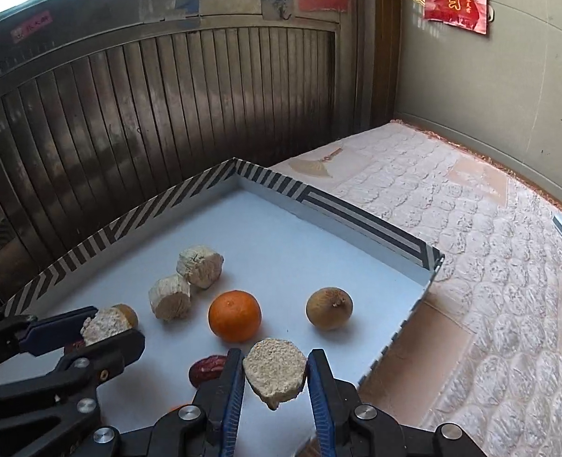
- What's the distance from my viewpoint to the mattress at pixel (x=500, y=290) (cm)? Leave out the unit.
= 19.4
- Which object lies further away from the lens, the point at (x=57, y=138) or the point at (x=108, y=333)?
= point at (x=57, y=138)
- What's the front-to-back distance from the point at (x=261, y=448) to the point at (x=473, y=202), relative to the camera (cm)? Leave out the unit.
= 19.5
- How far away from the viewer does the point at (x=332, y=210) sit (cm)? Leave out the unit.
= 23.4
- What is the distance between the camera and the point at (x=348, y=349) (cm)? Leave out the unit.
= 15.9
